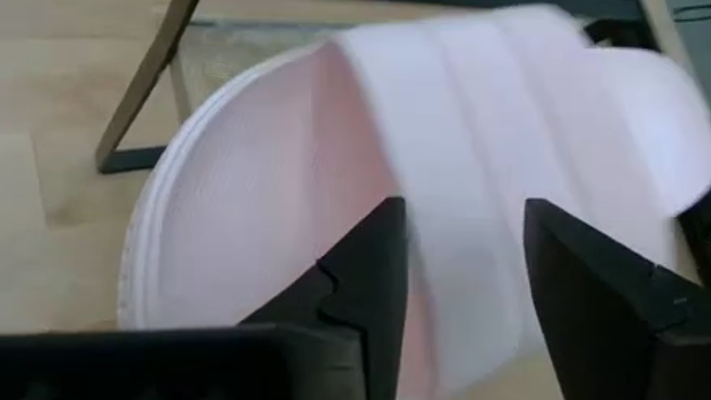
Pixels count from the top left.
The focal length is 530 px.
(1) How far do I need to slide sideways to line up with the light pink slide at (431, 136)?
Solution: Left: 0.7cm.
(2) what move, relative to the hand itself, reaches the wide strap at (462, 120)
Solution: Left: 0.0cm; up: 1.4cm; forward: 1.9cm.
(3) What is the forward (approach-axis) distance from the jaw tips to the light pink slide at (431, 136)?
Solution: 1.3cm.
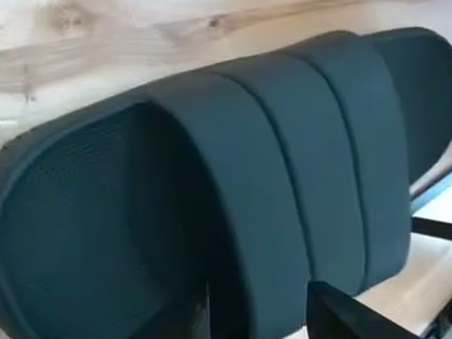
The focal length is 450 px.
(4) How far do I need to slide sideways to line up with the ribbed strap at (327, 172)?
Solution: Right: 2.2cm.
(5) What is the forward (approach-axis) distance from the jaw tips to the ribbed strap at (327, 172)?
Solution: 3.4cm.
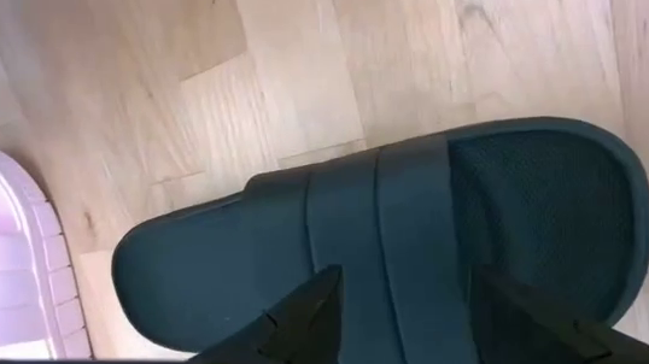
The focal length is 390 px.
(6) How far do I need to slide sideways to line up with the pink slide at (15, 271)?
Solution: Left: 23.5cm.
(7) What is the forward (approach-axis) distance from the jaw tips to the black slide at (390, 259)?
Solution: 1.5cm.
